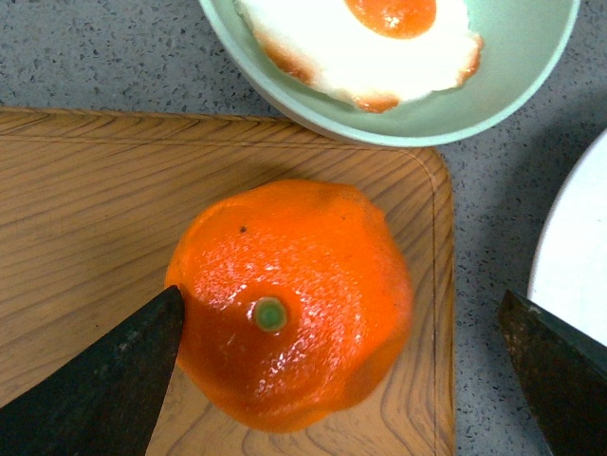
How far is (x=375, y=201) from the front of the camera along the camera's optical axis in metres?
0.164

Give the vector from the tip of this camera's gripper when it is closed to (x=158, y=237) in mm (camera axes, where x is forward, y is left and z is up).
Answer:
(44, 66, 17)

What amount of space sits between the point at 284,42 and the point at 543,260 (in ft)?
0.436

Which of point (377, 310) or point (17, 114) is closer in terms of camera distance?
point (377, 310)

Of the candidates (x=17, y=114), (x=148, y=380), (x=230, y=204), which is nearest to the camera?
(x=148, y=380)

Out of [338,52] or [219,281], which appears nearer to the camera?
[219,281]

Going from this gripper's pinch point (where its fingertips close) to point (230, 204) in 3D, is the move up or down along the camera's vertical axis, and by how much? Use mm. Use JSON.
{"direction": "up", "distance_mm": 27}

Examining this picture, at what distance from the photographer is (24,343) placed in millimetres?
135

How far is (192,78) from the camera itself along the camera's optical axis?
15.9cm

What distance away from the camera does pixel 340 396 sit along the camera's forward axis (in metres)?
0.100

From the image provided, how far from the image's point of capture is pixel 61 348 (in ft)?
0.450

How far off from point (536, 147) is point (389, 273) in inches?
5.43

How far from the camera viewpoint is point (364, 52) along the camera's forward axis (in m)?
0.148

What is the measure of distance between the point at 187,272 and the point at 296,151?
77mm

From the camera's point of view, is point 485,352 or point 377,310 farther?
point 485,352

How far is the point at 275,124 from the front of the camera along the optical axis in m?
0.157

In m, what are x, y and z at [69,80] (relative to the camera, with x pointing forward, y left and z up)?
(0.149, 0.093, 0.061)

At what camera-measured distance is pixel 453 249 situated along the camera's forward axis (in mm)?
171

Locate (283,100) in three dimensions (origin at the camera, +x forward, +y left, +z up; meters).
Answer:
(0.109, 0.006, 0.038)

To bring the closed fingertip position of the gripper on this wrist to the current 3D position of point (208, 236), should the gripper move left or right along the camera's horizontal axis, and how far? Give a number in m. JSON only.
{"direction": "left", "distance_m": 0.036}

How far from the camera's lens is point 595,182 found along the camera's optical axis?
15.7cm

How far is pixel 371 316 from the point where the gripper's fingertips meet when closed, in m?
0.009

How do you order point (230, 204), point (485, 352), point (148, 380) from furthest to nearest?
point (485, 352), point (230, 204), point (148, 380)

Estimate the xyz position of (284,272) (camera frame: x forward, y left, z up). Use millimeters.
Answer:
(97, 5, -10)

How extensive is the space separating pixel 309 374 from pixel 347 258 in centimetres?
3.1

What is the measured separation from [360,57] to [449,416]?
158 millimetres

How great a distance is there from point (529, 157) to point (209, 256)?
0.172m
